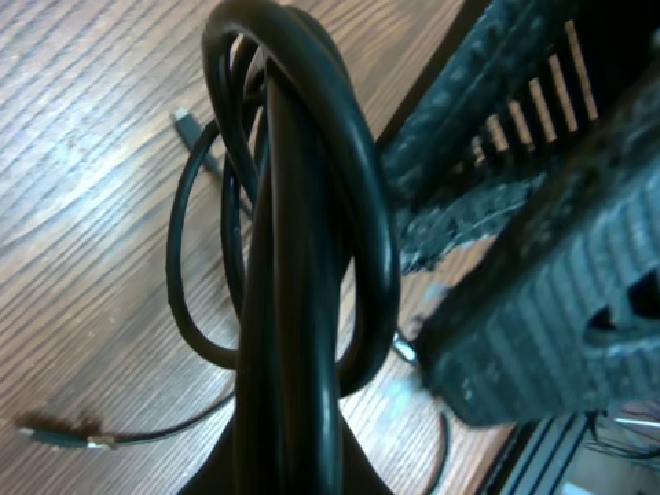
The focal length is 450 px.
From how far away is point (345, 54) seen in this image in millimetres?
316

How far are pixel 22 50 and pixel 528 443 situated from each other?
0.440m

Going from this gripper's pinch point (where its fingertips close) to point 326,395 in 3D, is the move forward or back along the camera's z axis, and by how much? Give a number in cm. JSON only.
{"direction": "back", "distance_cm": 3.8}

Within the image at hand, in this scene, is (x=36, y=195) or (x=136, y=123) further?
(x=136, y=123)

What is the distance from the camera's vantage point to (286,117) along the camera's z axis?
0.061 meters

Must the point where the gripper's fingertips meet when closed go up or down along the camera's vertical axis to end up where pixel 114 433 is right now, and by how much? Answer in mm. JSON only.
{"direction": "down", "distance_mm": 71}

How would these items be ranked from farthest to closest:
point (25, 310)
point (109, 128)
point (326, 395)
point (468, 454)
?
1. point (468, 454)
2. point (109, 128)
3. point (25, 310)
4. point (326, 395)

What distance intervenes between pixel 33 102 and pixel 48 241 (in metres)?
0.074

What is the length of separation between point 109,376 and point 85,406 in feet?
0.064

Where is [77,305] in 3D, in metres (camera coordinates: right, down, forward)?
(-0.138, 0.032, 0.233)

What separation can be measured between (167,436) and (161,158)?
0.535ft

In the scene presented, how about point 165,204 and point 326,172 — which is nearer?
point 326,172

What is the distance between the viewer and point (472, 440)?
36.5 cm

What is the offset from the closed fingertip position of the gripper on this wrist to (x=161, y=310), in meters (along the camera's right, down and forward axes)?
(-0.091, 0.003, 0.160)

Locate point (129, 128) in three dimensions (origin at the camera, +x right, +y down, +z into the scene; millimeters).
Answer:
(-115, -68, 248)

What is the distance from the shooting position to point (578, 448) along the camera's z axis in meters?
0.396

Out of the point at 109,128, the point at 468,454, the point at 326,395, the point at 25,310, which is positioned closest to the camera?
the point at 326,395

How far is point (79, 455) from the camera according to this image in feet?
0.763

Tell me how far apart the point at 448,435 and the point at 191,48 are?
33.2 cm

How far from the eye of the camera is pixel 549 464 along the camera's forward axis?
1.242 ft

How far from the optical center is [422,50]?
349mm

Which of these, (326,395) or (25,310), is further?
(25,310)

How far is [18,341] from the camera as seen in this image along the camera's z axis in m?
0.220

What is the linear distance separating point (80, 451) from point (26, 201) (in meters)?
0.138

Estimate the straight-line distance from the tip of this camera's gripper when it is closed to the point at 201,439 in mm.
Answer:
200

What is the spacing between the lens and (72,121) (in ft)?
0.767

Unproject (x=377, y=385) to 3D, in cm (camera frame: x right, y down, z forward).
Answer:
(3.3, 9.9, 32.4)
